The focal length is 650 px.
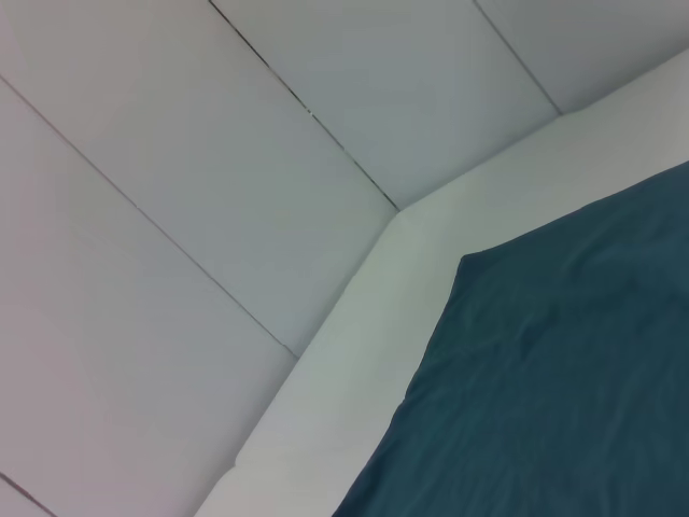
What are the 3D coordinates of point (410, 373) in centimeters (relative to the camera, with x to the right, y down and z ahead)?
(6.6, 12.3, 71.8)

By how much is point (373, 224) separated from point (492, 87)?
1.187 feet

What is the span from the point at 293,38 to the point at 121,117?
30.6 centimetres

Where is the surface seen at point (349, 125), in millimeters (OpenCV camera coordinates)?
(-2, -243, 1164)

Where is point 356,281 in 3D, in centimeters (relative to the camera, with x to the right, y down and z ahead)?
(1.1, 3.5, 113.0)

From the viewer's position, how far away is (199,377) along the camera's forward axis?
0.957 meters

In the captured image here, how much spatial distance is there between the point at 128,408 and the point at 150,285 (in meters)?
0.174

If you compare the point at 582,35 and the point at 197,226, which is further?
the point at 197,226

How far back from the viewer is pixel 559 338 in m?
0.552

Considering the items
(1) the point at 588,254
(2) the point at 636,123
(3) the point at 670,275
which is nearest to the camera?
(3) the point at 670,275

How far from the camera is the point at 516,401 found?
0.531m

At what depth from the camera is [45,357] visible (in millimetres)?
840

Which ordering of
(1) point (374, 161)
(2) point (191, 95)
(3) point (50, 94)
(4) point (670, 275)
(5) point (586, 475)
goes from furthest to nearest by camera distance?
(1) point (374, 161) → (2) point (191, 95) → (3) point (50, 94) → (4) point (670, 275) → (5) point (586, 475)

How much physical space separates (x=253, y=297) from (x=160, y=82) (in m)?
0.365

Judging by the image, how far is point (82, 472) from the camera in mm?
835

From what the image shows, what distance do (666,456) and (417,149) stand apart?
81.4cm

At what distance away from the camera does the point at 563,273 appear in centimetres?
62.3

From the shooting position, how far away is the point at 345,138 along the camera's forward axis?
1191mm

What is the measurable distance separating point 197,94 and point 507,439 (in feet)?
2.557

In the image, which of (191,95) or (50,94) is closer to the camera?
(50,94)

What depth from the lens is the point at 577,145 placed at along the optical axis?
0.842 m

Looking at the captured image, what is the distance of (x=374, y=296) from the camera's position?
1002 mm

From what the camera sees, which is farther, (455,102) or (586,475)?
(455,102)
